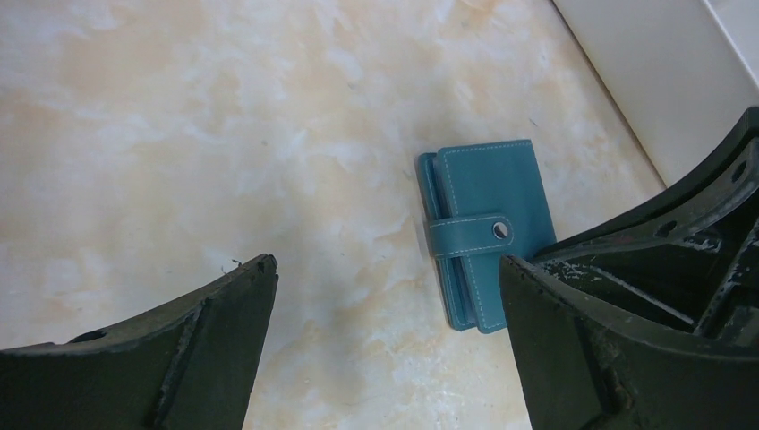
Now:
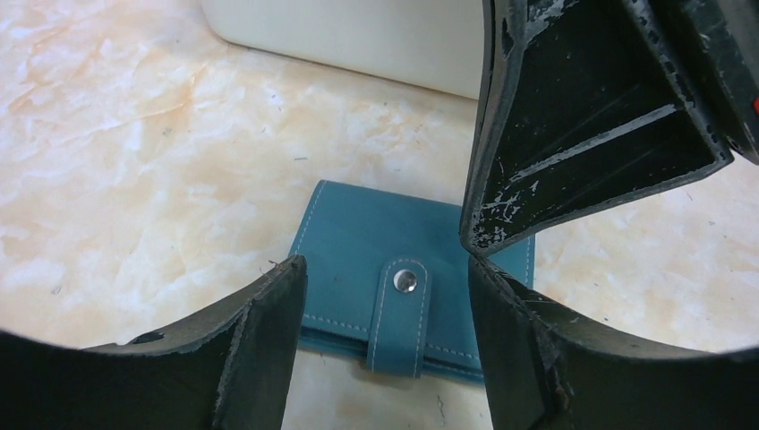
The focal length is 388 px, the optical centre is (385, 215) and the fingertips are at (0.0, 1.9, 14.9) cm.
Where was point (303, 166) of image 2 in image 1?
[532, 129]
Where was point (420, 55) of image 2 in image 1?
[663, 121]
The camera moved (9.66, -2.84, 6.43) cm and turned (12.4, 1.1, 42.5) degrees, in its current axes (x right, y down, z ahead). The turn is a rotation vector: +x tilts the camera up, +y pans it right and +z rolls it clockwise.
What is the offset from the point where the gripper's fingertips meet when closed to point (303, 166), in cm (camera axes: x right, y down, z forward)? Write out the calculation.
In image 1: (532, 129)
Lens distortion: small
Without the rotation = (532, 129) rotated by (-12.4, -1.1, -42.5) degrees = (455, 138)
Disparity in x = 455 - 303 = 152 px
Pixels from centre = 455 - 385 = 70 px
Depth = (focal length * move right - pixels from centre * move ahead) / disparity = (388 * 9.66 - 70 * 6.43) / 152 = (3748.08 - 450.1) / 152 = 3297.98 / 152 = 21.7 cm
Right of the camera = (x - centre x) * depth / focal length = (303 - 385) * 21.7 / 388 = -4.6 cm
Down from the camera = (y - centre y) * depth / focal length = (166 - 215) * 21.7 / 388 = -2.7 cm
Offset = (right, down, depth) - fingertips = (-4.6, -2.7, 21.7) - (0.0, 1.9, 14.9) = (-4.6, -4.6, 6.8) cm
If I closed now, would that point be between the fingertips? no
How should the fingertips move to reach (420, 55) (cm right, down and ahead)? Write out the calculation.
In image 1: (663, 121)
Lens distortion: small
Without the rotation = (663, 121) rotated by (-12.4, -1.1, -42.5) degrees = (536, 55)
Disparity in x = 536 - 420 = 116 px
Pixels from centre = 536 - 385 = 151 px
Depth = (focal length * move right - pixels from centre * move ahead) / disparity = (388 * 9.66 - 151 * 6.43) / 116 = (3748.08 - 970.93) / 116 = 2777.15 / 116 = 23.9 cm
Right of the camera = (x - centre x) * depth / focal length = (420 - 385) * 23.9 / 388 = 2.2 cm
Down from the camera = (y - centre y) * depth / focal length = (55 - 215) * 23.9 / 388 = -9.9 cm
Offset = (right, down, depth) - fingertips = (2.2, -9.9, 23.9) - (0.0, 1.9, 14.9) = (2.2, -11.8, 9.0) cm
If I closed now, would that point be between the fingertips? no
